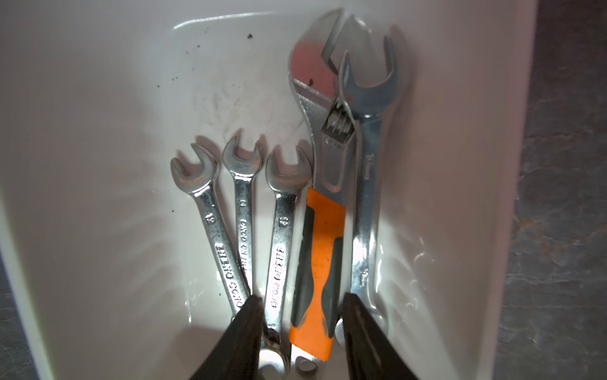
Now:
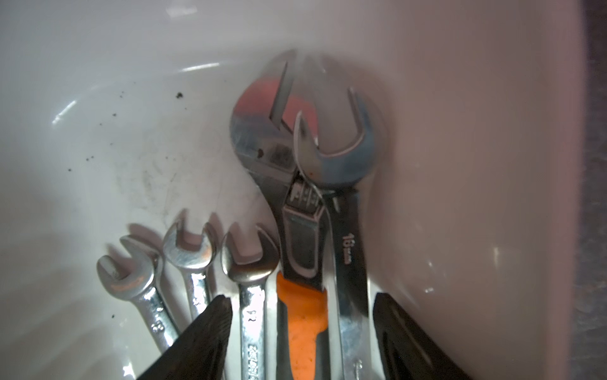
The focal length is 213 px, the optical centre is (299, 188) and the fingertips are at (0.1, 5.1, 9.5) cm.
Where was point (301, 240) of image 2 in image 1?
[331, 160]
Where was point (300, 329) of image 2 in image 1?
[322, 232]
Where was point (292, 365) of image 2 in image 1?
[312, 262]
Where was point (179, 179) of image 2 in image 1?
[241, 103]
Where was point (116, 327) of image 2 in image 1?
[175, 221]
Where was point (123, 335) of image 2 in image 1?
[180, 230]
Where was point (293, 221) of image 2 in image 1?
[327, 144]
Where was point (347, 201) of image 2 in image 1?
[373, 127]
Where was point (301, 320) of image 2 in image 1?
[324, 224]
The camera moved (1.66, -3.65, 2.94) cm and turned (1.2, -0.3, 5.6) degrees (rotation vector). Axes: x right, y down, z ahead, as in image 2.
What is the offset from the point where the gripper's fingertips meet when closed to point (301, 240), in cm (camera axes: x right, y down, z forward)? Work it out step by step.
Match in image 1: (331, 160)
Lens distortion: small, but non-square pixels can throw off triangulation
Depth by eye ~ 9.5 cm
Right of the camera = (x - centre x) * depth / focal length = (301 - 299) * 9.5 / 213 = 0.1 cm
Down from the camera = (y - centre y) * depth / focal length = (240 - 188) * 9.5 / 213 = 2.3 cm
Offset = (right, down, depth) - fingertips = (0.1, 2.3, 9.5) - (0.1, 5.1, 9.5) = (0.0, -2.8, 0.0) cm
If I closed now, would that point be between the fingertips? no
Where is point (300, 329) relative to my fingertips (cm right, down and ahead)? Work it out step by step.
Match in image 1: (322, 232)
Lens distortion: small
Without the rotation = (322, 232) rotated by (-1.2, 0.3, -5.6) degrees = (328, 234)
Parallax in y = 234 - 329 = -95 px
Pixels from centre = 234 - 188 = 46 px
Depth = (focal length * move down - pixels from centre * move ahead) / parallax = (213 * (-3.65) - 46 * 2.94) / (-95) = (-777.45 - 135.24) / (-95) = -912.69 / (-95) = 9.6 cm
Right of the camera ~ 0.0 cm
Down from the camera ~ 5.9 cm
Offset = (right, down, depth) - fingertips = (0.0, 5.9, 9.6) - (0.1, 5.1, 9.5) = (-0.1, 0.8, 0.1) cm
If I closed now, would that point be between the fingertips? yes
